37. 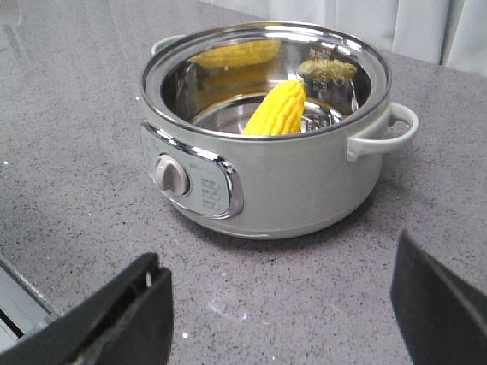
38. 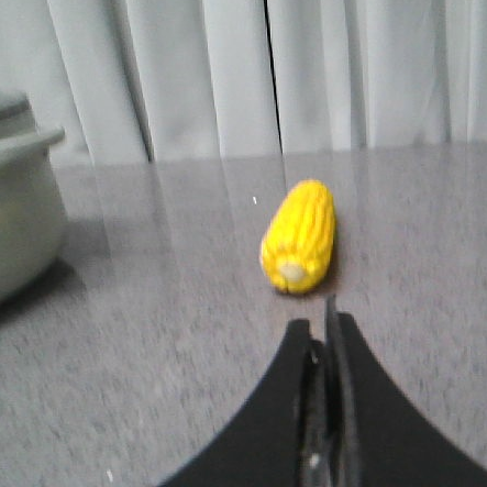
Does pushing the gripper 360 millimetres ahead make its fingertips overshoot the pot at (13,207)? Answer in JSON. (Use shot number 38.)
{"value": true}

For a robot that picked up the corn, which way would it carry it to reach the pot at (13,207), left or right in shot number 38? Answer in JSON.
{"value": "left"}

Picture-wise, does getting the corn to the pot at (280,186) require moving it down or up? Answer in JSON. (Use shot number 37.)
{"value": "down"}

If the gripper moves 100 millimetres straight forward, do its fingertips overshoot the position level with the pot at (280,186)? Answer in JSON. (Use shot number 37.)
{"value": false}

